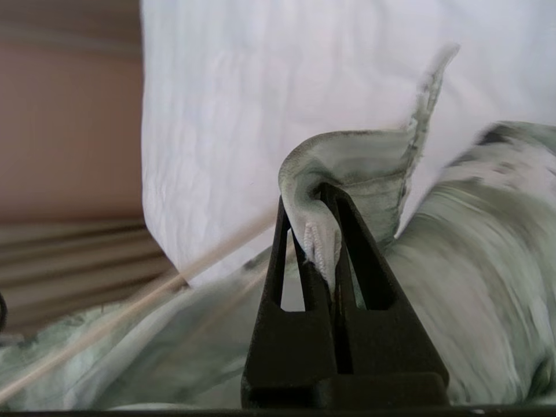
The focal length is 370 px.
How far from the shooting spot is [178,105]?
2.428 ft

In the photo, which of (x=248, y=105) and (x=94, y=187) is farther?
(x=94, y=187)

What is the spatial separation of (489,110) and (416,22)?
9.5 cm

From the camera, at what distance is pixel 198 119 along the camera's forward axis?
67.2 centimetres

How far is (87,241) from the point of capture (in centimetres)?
153.3

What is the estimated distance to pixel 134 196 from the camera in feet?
5.495

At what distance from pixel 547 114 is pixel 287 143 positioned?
273 mm

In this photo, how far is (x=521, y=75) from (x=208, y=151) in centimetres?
50.5

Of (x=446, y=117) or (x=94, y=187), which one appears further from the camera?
(x=94, y=187)

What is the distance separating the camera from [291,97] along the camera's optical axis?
426mm

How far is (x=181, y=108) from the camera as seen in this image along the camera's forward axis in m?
0.725

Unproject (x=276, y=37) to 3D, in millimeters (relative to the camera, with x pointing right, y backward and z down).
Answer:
(-2, -443, -204)

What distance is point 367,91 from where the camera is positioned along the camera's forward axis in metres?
0.327

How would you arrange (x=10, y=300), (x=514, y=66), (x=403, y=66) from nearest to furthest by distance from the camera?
(x=514, y=66), (x=403, y=66), (x=10, y=300)

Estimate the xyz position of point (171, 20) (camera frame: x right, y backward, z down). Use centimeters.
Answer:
(-20.9, -72.4, -36.6)

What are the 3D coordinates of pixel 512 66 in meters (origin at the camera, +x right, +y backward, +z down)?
(0.146, -0.225, -0.089)

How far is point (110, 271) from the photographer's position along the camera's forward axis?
60.81 inches

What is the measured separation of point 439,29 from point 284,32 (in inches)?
8.24

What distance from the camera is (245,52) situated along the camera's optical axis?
0.510 metres

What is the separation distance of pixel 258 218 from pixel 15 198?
4.499 ft

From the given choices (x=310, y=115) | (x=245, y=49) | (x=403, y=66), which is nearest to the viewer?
(x=403, y=66)

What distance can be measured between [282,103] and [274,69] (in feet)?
0.153

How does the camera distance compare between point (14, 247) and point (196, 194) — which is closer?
point (196, 194)
